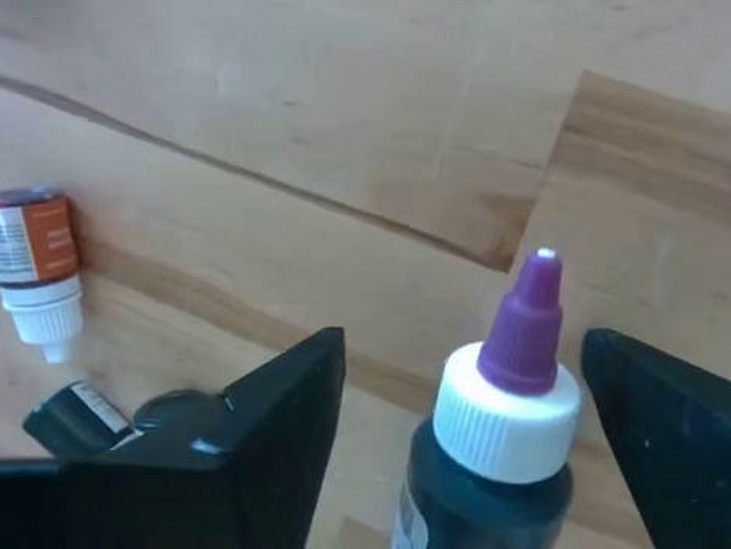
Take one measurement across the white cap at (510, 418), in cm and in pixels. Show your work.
True size ≈ 2.4 cm
Edges: (437, 397), (573, 436)
Size in the image = √((573 - 437)² + (436 - 397)²) = 141 px
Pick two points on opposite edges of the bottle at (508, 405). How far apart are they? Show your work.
True size ≈ 2.4 cm
Edges: (440, 392), (576, 418)
Size in the image = √((576 - 440)² + (418 - 392)²) = 138 px
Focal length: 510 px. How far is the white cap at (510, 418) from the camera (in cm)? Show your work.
Depth = focal length × true size / size in the image = 510 × 2.4 / 141 = 8.7 cm
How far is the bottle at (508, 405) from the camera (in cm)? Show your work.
Depth = focal length × true size / size in the image = 510 × 2.4 / 138 = 8.9 cm
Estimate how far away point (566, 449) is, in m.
0.089
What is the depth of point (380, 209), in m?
0.114
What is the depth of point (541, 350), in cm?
8.4
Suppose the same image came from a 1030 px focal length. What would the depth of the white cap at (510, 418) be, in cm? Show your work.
Depth = focal length × true size / size in the image = 1030 × 2.4 / 141 = 17.5 cm
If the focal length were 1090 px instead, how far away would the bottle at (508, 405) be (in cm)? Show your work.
Depth = focal length × true size / size in the image = 1090 × 2.4 / 138 = 19.0 cm
